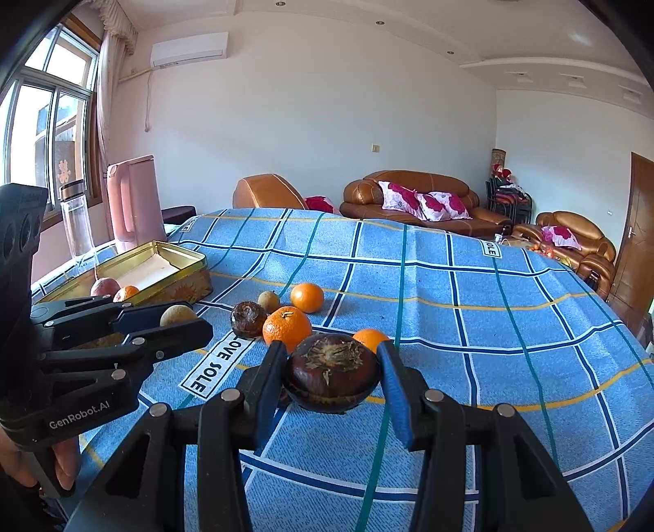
Operator: How far does the spot at pixel (499, 383) lie from the point of view of this shot in meters? No need to be exact. Digits only.
Robot: 0.2
Operator: Which of these is closer to the viewer: the spot at pixel (182, 120) or the spot at pixel (314, 170)?
Robot: spot at pixel (182, 120)
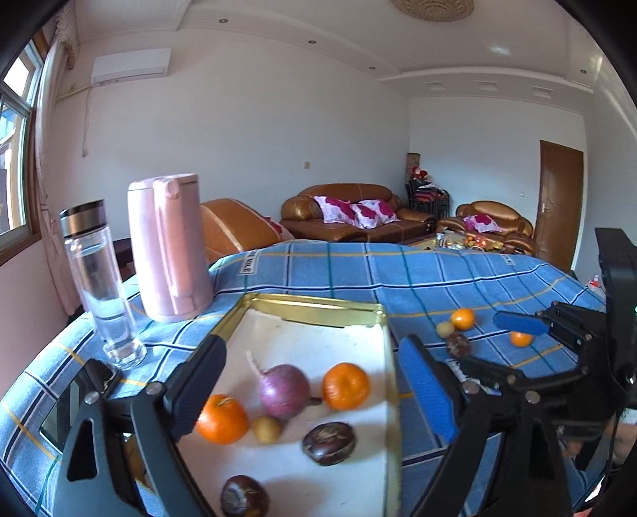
Operator: How far does the spot at pixel (338, 201) lie from the point of view of this shot in meters? No need to be exact. Digits only.
Robot: 2.6
Operator: Which of these is closer to the viewer: the spot at pixel (513, 193) or the spot at pixel (154, 163)?
Robot: spot at pixel (154, 163)
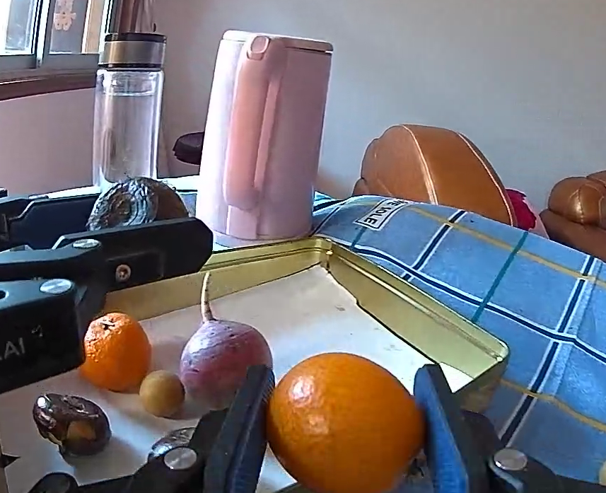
Operator: How far does the spot at pixel (595, 86) lie from the point of view of this shot in meters? No need to be exact. Digits only.
Robot: 2.2
Operator: Which of these is closer to the viewer: the spot at pixel (252, 61) or the spot at pixel (215, 120)?
Robot: spot at pixel (252, 61)
